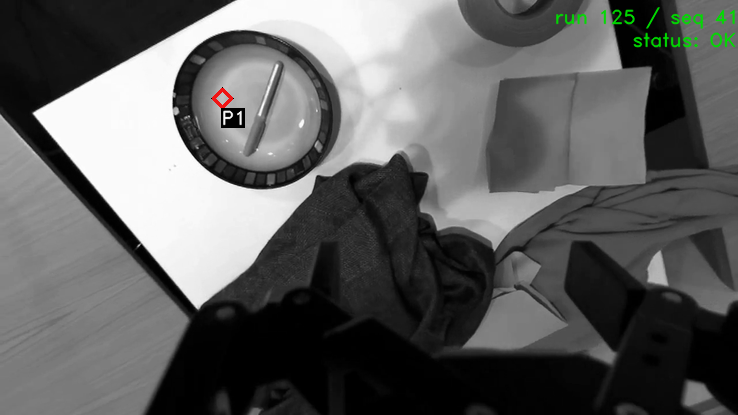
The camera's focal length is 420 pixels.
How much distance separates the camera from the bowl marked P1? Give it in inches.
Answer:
22.4 inches
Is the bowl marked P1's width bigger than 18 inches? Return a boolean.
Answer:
False
